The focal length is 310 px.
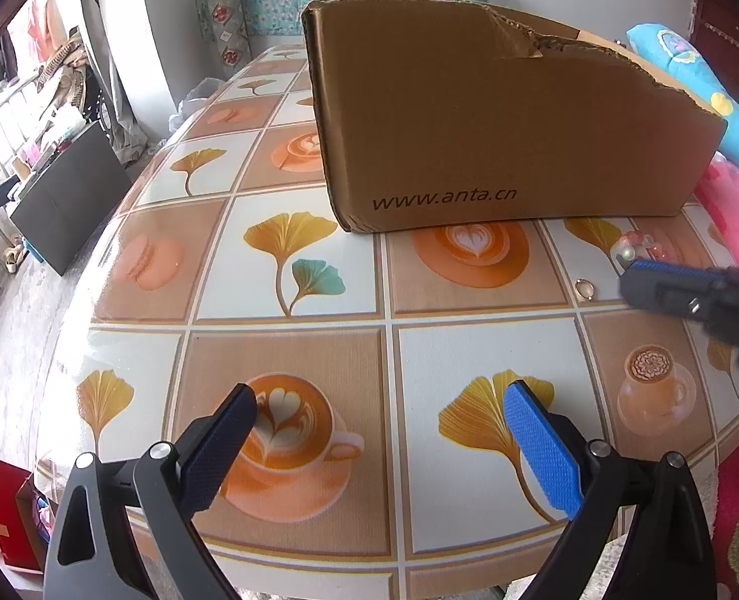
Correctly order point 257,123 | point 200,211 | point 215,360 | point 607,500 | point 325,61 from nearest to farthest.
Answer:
1. point 607,500
2. point 325,61
3. point 215,360
4. point 200,211
5. point 257,123

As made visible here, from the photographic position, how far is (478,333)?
12.9cm

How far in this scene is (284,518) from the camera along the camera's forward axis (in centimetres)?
9.0

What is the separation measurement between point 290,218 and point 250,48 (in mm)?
1955

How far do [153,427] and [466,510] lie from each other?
13.4 centimetres

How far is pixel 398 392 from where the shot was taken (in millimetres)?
116

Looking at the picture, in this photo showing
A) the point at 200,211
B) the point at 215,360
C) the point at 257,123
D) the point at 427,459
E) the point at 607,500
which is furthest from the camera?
the point at 257,123

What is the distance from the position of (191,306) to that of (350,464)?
0.353 feet

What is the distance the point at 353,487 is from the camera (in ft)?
0.319

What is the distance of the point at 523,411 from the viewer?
0.297 ft

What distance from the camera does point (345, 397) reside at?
11.6 centimetres

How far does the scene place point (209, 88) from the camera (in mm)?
1182

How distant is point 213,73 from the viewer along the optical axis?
1.286 metres

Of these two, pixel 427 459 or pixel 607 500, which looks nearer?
pixel 607 500

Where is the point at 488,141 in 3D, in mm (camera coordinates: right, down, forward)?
(51, -69, 115)

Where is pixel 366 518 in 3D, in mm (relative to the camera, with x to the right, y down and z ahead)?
(-2, 78, 91)

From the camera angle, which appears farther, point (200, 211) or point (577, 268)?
point (200, 211)

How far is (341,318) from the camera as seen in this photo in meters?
0.135

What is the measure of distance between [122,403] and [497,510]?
0.172 meters

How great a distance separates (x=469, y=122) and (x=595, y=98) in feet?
0.218

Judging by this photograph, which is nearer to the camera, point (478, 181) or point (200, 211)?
point (478, 181)

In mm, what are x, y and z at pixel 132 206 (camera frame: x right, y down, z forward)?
(-194, -76, 190)

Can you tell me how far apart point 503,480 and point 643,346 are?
4.24 inches
